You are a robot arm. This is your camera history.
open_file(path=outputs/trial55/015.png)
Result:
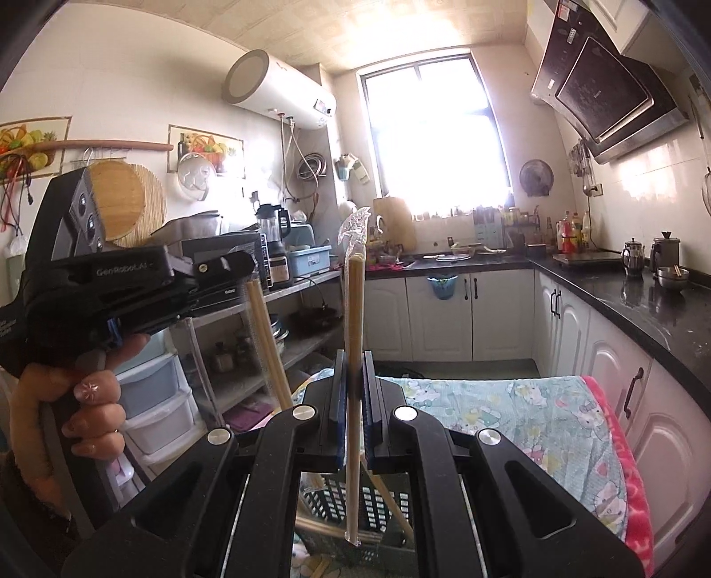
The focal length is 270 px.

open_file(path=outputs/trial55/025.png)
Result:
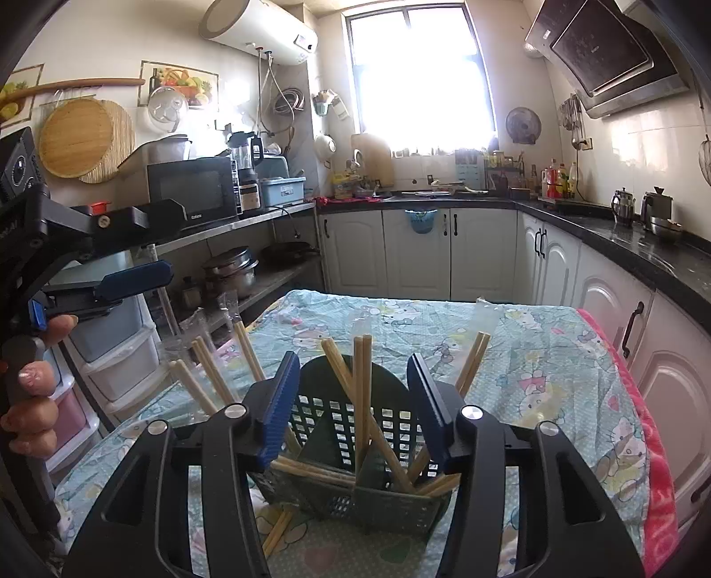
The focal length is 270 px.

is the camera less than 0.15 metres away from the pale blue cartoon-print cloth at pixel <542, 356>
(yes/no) no
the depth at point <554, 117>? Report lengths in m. 1.3 metres
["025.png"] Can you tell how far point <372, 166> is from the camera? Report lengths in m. 2.0 metres
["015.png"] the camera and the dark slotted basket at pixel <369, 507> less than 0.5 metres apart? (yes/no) yes
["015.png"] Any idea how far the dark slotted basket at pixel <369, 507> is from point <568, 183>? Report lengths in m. 2.3 metres
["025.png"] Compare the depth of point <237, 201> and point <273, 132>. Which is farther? point <273, 132>
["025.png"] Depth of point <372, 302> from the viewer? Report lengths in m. 0.7 metres
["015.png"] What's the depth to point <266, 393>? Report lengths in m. 1.2 metres
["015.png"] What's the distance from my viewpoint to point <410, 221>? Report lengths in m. 2.1 metres
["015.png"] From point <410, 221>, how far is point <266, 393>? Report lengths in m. 1.7 metres
